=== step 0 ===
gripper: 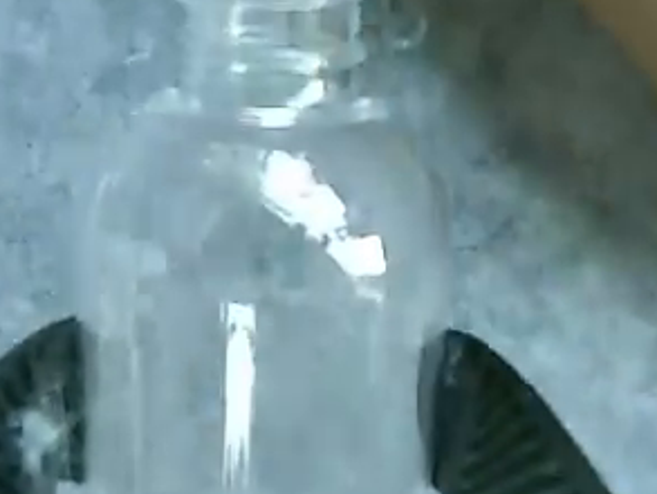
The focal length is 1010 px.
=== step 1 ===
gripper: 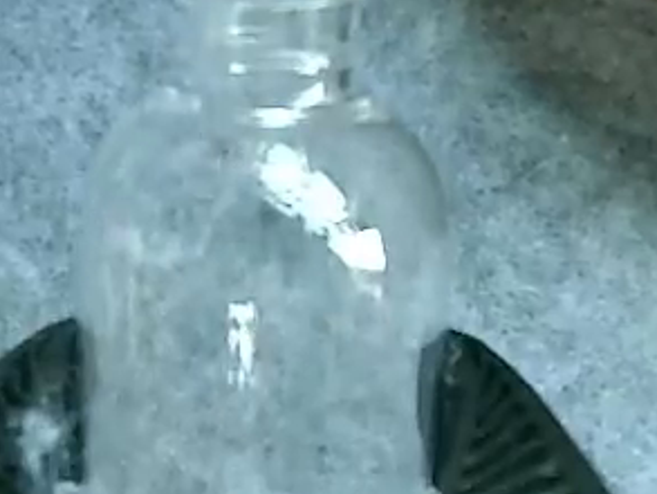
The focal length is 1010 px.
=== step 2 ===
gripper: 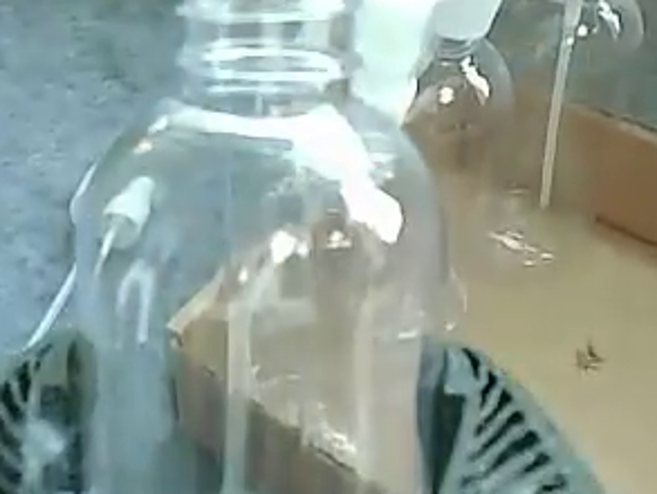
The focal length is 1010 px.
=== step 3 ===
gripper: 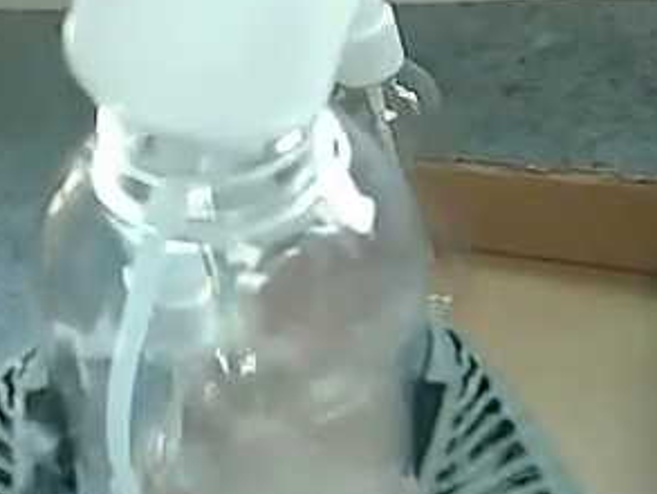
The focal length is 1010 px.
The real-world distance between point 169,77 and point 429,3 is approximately 45.0 cm.
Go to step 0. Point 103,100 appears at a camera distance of 16.9 cm.
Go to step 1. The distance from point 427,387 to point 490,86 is 6.3 cm.
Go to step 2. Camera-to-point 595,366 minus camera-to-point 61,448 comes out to 19.8 cm.
